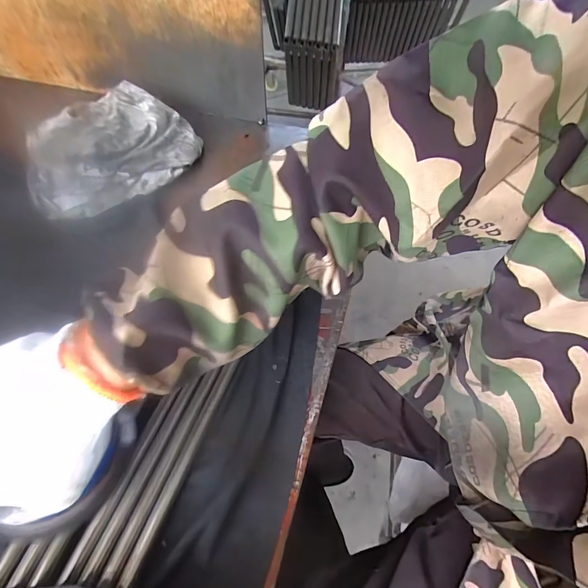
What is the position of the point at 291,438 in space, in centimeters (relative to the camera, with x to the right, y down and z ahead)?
(-0.2, 13.4, 30.4)

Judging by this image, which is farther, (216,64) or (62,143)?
(216,64)

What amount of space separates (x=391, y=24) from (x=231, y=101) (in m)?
1.698

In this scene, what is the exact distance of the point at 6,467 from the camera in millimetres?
190

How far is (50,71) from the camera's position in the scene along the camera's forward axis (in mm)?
649

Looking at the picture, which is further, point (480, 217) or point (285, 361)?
point (285, 361)

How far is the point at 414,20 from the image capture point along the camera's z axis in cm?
158.3

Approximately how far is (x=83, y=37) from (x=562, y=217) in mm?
768

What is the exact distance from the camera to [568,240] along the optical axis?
175mm

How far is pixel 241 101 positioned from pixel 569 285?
608mm

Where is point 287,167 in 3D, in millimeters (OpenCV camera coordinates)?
(-4, -82, 214)

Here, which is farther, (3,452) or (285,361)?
(285,361)

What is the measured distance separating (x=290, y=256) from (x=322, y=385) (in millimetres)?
180

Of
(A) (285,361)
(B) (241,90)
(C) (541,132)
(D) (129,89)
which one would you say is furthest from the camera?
(B) (241,90)

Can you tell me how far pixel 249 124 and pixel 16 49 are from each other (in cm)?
48.9

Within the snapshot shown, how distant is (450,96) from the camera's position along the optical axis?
0.590ft

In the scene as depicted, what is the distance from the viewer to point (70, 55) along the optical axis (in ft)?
1.999

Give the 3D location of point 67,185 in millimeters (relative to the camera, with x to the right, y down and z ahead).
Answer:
(-329, -158, 477)

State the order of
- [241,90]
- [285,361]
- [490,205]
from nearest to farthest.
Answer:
[490,205] < [285,361] < [241,90]

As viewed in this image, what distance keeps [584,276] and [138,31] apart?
0.698 m

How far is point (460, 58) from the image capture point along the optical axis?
0.603ft

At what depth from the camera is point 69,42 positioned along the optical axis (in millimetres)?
592

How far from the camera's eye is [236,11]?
0.477 meters
